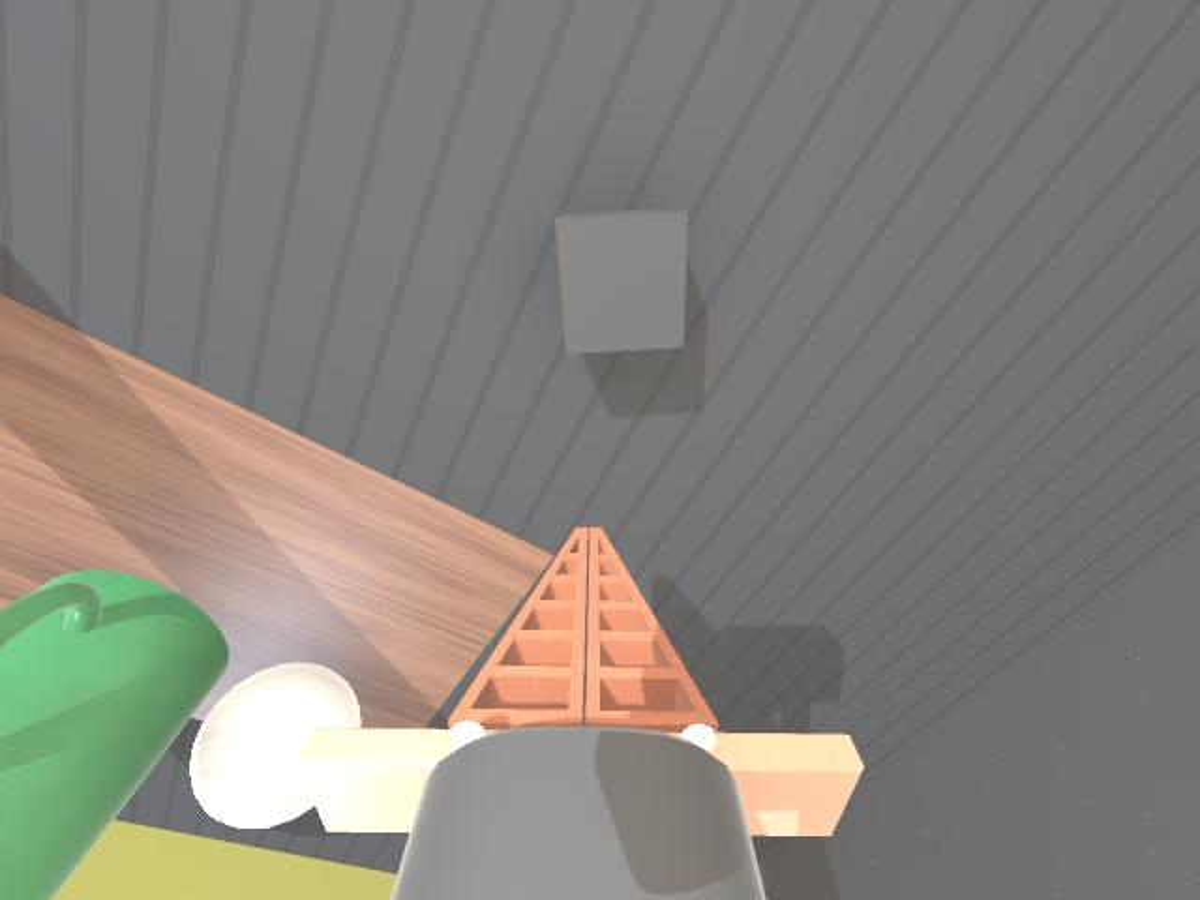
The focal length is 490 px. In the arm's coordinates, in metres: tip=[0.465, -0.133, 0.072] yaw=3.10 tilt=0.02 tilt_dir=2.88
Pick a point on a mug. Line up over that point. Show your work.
Mug: at (89, 713)
Where the gripper would land: (587, 436)
Offset right in the image ≈ -0.187 m
Offset up in the image ≈ -0.092 m
Image right, in the arm's axes = (cos(yaw), sin(yaw)) = (cos(3.10), sin(3.10)) = (-0.999, 0.042)
Image up, in the arm's axes = (-sin(yaw), cos(yaw)) = (-0.042, -0.999)
Move = offset right · image right + offset up · image up = -0.187 · (-0.999, 0.042) + (-0.092) · (-0.042, -0.999) = (0.191, 0.084) m
New position = tip + move = (0.465, -0.133) + (0.191, 0.084) = (0.656, -0.049) m
Length of the move = √(0.191² + 0.084²) = 0.209 m
Lined up already (within 0.02 m)? 0.209 ≥ 0.02, so no
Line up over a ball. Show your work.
Ball: at (267, 743)
Where the gripper would land: (587, 436)
Offset right in the image ≈ -0.132 m
Offset up in the image ≈ -0.119 m
Image right, in the arm's axes = (cos(yaw), sin(yaw)) = (cos(3.10), sin(3.10)) = (-0.999, 0.042)
Image up, in the arm's axes = (-sin(yaw), cos(yaw)) = (-0.042, -0.999)
Move = offset right · image right + offset up · image up = -0.132 · (-0.999, 0.042) + (-0.119) · (-0.042, -0.999) = (0.137, 0.113) m
New position = tip + move = (0.465, -0.133) + (0.137, 0.113) = (0.602, -0.020) m
Length of the move = √(0.137² + 0.113²) = 0.178 m
Lined up already (within 0.02 m)? 0.178 ≥ 0.02, so no
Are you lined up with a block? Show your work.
Block: at (623, 280)
Where the gripper would land: (587, 436)
Offset right in the image ≈ 0.009 m
Offset up in the image ≈ 0.066 m
Image right, in the arm's axes = (cos(yaw), sin(yaw)) = (cos(3.10), sin(3.10)) = (-0.999, 0.042)
Image up, in the arm's axes = (-sin(yaw), cos(yaw)) = (-0.042, -0.999)
Move = offset right · image right + offset up · image up = 0.009 · (-0.999, 0.042) + 0.066 · (-0.042, -0.999) = (-0.012, -0.066) m
New position = tip + move = (0.465, -0.133) + (-0.012, -0.066) = (0.453, -0.199) m
Length of the move = √((-0.012)² + (-0.066)²) = 0.067 m
Lined up (within 0.02 m)? 0.067 ≥ 0.02, so no
